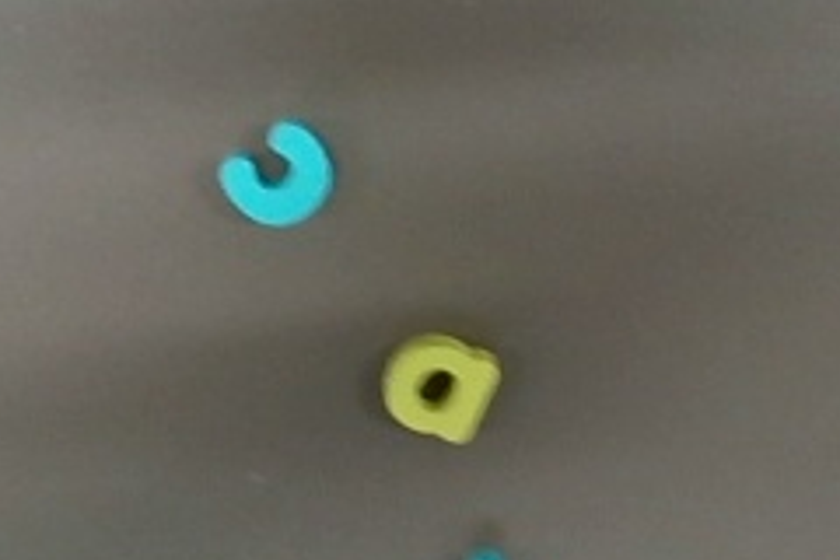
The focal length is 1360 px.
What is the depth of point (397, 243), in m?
0.336
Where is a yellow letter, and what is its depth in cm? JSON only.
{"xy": [442, 383], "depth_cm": 34.9}
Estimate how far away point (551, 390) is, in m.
0.352
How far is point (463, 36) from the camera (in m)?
0.320
